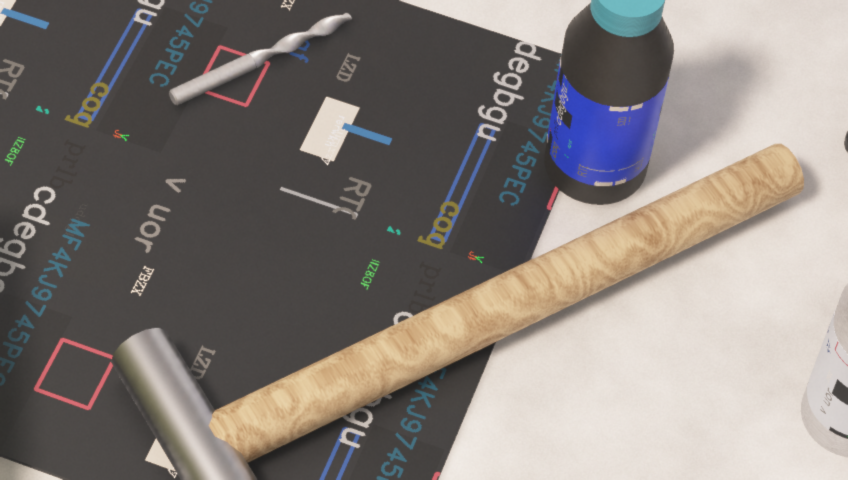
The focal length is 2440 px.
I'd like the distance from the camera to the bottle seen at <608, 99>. 102.3cm.
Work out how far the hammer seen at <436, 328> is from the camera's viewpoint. 101.8cm.
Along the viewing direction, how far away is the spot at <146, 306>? 104.6cm.
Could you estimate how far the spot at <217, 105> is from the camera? 110.6cm.
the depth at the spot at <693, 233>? 106.0cm.
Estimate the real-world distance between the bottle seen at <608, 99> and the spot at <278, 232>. 15.9cm.
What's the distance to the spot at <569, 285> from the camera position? 103.8cm.
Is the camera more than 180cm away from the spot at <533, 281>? No.
